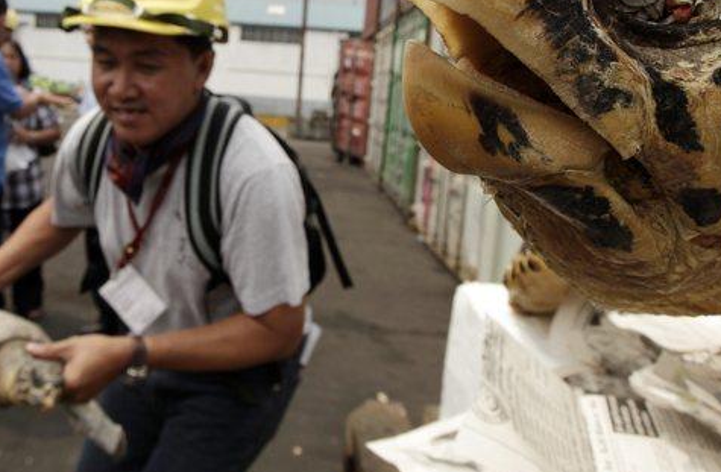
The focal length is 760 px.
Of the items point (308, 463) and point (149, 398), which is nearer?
point (149, 398)

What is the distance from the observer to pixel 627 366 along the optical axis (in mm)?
1092

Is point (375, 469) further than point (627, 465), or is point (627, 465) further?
point (375, 469)

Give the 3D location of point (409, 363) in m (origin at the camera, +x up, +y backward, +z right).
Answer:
(-0.62, -3.68, 0.24)

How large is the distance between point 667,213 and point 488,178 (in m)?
0.13

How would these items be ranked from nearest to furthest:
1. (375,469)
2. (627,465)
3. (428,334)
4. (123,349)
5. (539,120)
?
(539,120) → (627,465) → (123,349) → (375,469) → (428,334)

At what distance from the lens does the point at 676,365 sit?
1032 millimetres

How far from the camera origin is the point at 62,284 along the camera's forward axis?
4.55 meters

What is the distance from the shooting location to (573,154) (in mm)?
463

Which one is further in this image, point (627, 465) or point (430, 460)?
point (430, 460)

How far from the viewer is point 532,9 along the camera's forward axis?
0.43 metres

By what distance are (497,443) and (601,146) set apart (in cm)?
65

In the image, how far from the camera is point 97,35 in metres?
1.34

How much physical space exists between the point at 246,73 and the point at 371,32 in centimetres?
1643

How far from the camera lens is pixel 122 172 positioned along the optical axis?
1.40 meters

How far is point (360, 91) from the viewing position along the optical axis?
12.4 metres

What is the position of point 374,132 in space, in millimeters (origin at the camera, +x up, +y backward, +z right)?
(1537, -11221, 206)

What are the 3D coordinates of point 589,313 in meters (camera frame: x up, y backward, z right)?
(-0.12, -1.20, 0.37)

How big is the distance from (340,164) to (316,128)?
5883 millimetres

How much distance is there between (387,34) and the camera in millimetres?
9611

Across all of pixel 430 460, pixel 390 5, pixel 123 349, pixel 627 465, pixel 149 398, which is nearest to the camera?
pixel 627 465

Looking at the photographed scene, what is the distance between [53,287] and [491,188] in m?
4.37

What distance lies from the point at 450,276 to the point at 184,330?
13.8 ft
